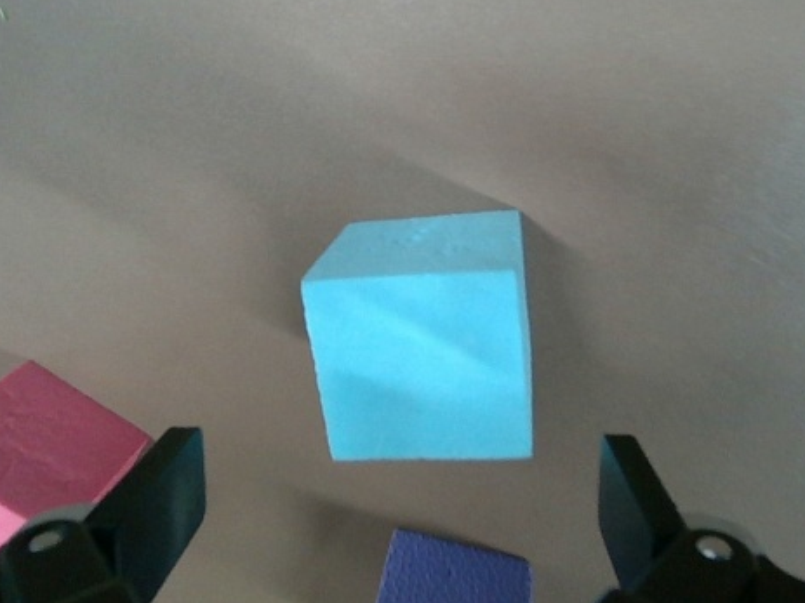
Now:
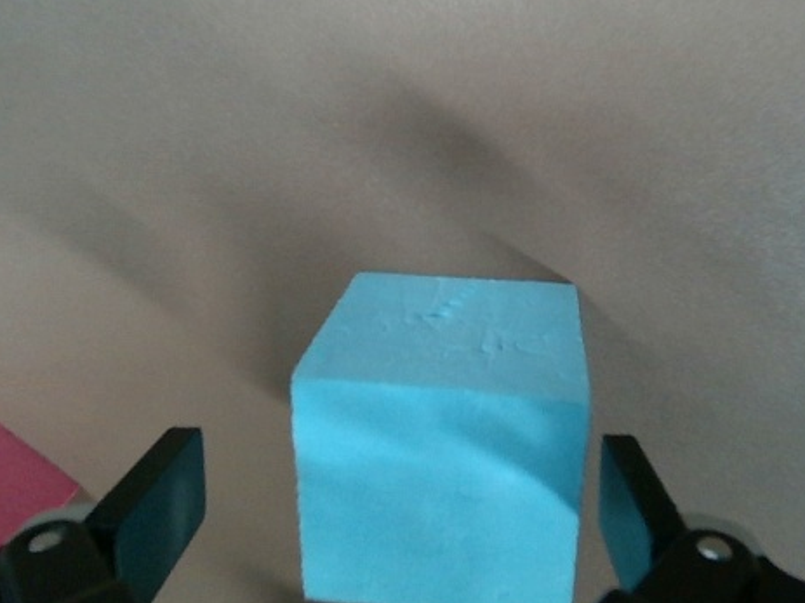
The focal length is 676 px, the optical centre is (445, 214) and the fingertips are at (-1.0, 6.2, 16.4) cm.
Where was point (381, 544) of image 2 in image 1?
[385, 407]
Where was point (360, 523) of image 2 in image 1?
[367, 392]
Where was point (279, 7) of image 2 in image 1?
[264, 25]
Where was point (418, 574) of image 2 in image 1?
[415, 427]
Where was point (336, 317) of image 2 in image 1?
[332, 248]
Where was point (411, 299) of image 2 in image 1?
[390, 232]
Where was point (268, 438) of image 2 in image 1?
[293, 371]
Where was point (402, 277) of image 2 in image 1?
[383, 221]
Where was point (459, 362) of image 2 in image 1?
[424, 261]
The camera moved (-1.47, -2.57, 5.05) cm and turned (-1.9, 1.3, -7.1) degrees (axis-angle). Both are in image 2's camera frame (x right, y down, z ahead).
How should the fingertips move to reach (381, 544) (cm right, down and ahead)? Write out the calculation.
In image 1: (385, 407)
Lens distortion: small
Corrected for the turn = (385, 407) rotated by (1.9, -1.3, 7.1) degrees = (348, 374)
Shift in y = 374 − 544 = -170 px
Pixels from centre = 374 − 214 = 160 px
Depth = (focal length × move down − pixels from centre × move ahead) ÷ shift = (676 × (-2.57) − 160 × 5.05) ÷ (-170) = (-1737.32 − 808) ÷ (-170) = -2545.32 ÷ (-170) = 15.0 cm
Right of the camera = (x − centre x) × depth ÷ focal length = (381 − 445) × 15.0 ÷ 676 = -1.4 cm
Down from the camera = (y − centre y) × depth ÷ focal length = (544 − 214) × 15.0 ÷ 676 = 7.3 cm
Offset = (right, down, depth) − fingertips = (-1.4, 7.3, 15.0) − (-1.0, 6.2, 16.4) = (-0.4, 1.1, -1.4) cm
Between the fingers? maybe
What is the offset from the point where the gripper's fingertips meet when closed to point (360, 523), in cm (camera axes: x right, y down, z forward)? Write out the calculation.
In image 1: (367, 392)
Lens distortion: small
Corrected for the turn = (367, 392) rotated by (1.9, -1.3, 7.1) degrees = (332, 357)
Shift in y = 357 − 523 = -166 px
Pixels from centre = 357 − 214 = 143 px
Depth = (focal length × move down − pixels from centre × move ahead) ÷ shift = (676 × (-2.57) − 143 × 5.05) ÷ (-166) = (-1737.32 − 722.15) ÷ (-166) = -2459.47 ÷ (-166) = 14.8 cm
Right of the camera = (x − centre x) × depth ÷ focal length = (360 − 445) × 14.8 ÷ 676 = -1.9 cm
Down from the camera = (y − centre y) × depth ÷ focal length = (523 − 214) × 14.8 ÷ 676 = 6.8 cm
Offset = (right, down, depth) − fingertips = (-1.9, 6.8, 14.8) − (-1.0, 6.2, 16.4) = (-0.9, 0.6, -1.6) cm
Between the fingers? yes
